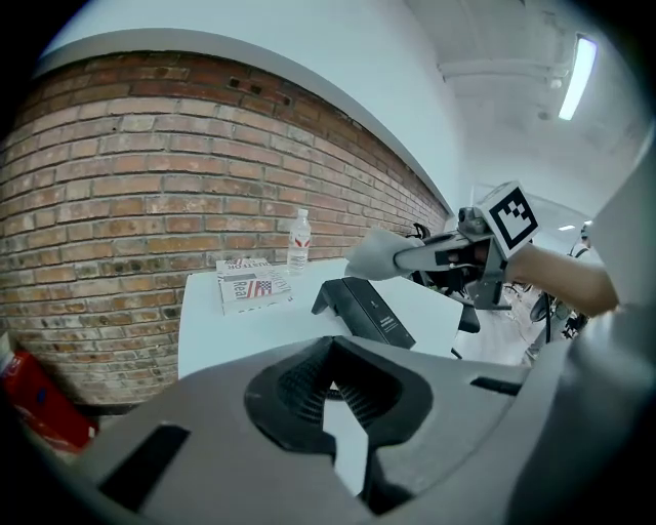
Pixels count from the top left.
Input: What distance is the surface at 356,244 from the camera at? [cm] Digits only.
Output: 89.6
Input: From the camera, how far is the surface at 277,186? [cm] Digits only.
Output: 50.6
Input: Could you estimate how much farther the surface at 467,312 is from the camera than the surface at 301,250? [cm] Digits only.
Output: 40.6
Input: Distance between the surface at 301,250 and the surface at 277,186 please
[cm] Digits only.
Output: 25.2
Input: Compute the norm of the vector from the surface at 405,291 to the surface at 467,312. [cm] Digits only.
Output: 88.9
Input: Depth of the surface at 405,291 from the viewer? [cm] Digits only.
Output: 55.2
Input: Estimate the distance that separates the surface at 356,244 and the surface at 204,174. [cm] Digits only.
Output: 77.5
Input: Camera-to-surface at 204,174 range? [cm] Digits only.
Output: 34.8
